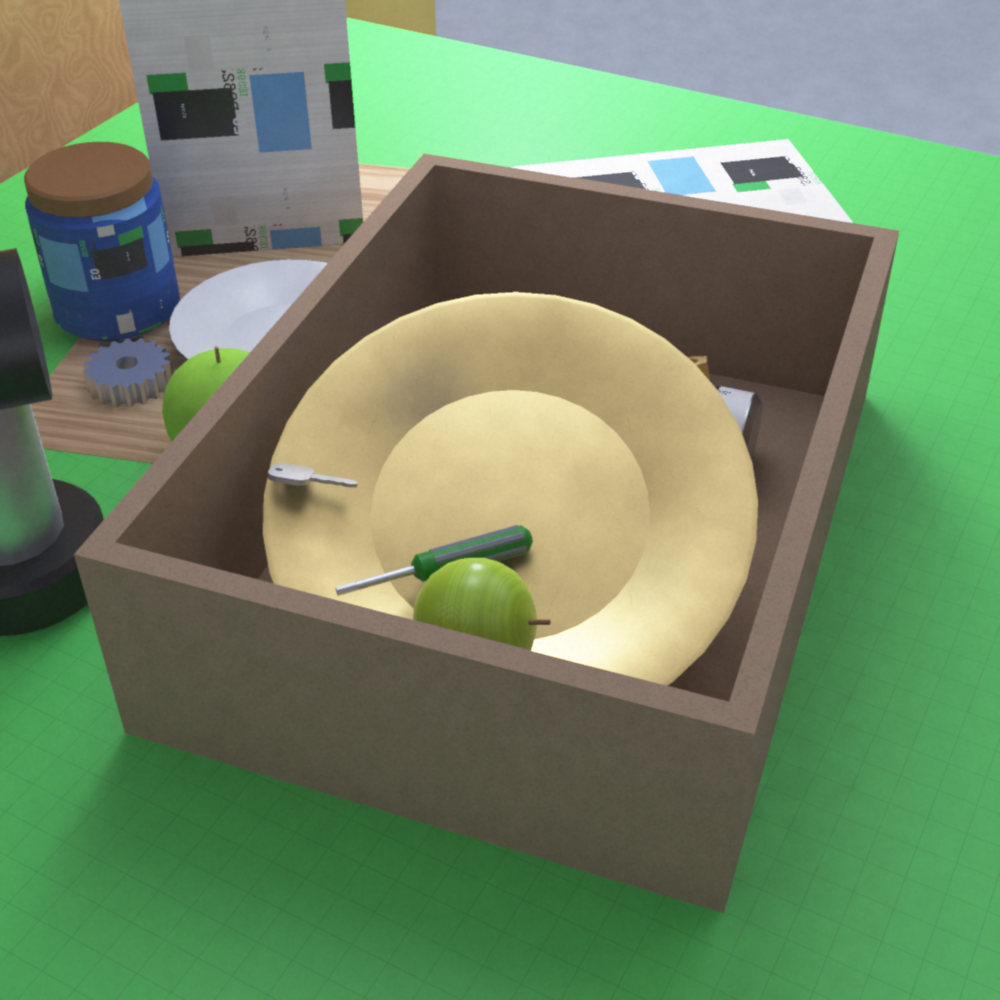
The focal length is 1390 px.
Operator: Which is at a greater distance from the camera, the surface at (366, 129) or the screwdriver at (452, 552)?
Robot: the surface at (366, 129)
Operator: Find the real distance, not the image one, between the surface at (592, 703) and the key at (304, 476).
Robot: I'd say 21.6 cm.
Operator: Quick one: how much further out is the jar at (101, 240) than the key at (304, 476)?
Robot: 19.8 cm.
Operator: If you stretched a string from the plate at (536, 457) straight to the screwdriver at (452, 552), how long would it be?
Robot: Close to 7.8 cm.
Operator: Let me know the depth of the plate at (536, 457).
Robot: Maybe 71.6 cm.
